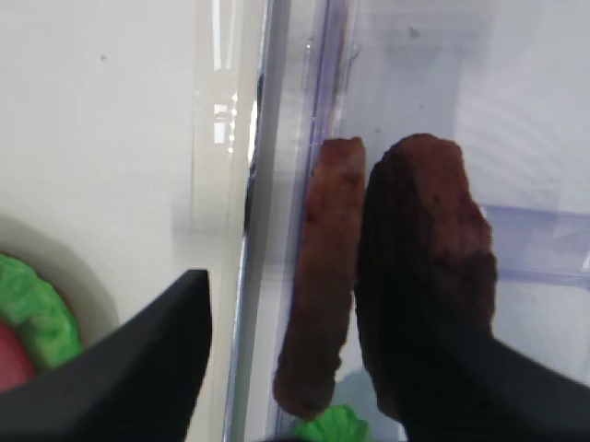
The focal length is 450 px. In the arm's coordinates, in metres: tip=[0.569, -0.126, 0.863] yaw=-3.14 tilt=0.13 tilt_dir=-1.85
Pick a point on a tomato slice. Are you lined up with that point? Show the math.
Tomato slice: at (17, 370)
Going straight down, the gripper lands at: (295, 298)
Gap right in the picture ≈ -0.102 m
Gap up in the picture ≈ -0.049 m
Picture right, in the arm's axes = (cos(yaw), sin(yaw)) = (cos(-3.14), sin(-3.14)) = (-1.000, -0.002)
Picture up, in the arm's axes = (-sin(yaw), cos(yaw)) = (0.002, -1.000)
Move = gap right · picture right + gap up · picture up = -0.102 · (-1.000, -0.002) + (-0.049) · (0.002, -1.000) = (0.102, 0.049) m
Target = tip + move = (0.569, -0.126) + (0.102, 0.049) = (0.671, -0.077) m
Distance to move = √(0.102² + 0.049²) = 0.113 m
Lined up (within 0.02 m)? 0.113 ≥ 0.02, so no
